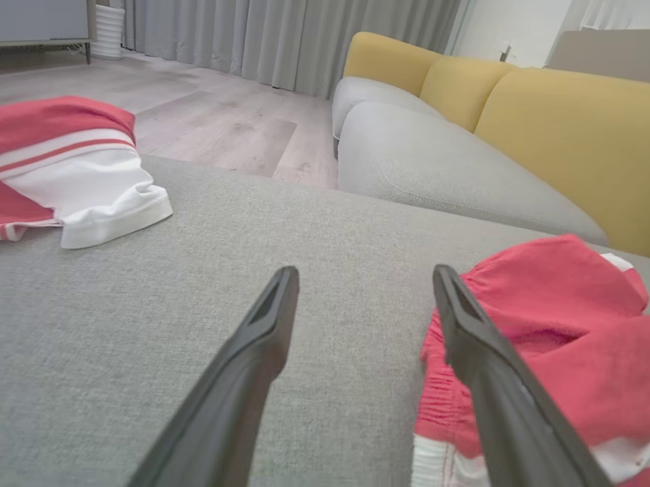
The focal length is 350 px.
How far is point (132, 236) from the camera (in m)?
0.257
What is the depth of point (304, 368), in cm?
19.6
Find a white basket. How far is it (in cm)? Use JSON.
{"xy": [111, 16], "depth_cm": 242.1}
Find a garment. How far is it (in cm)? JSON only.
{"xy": [29, 164], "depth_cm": 23.8}
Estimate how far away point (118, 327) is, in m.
0.188
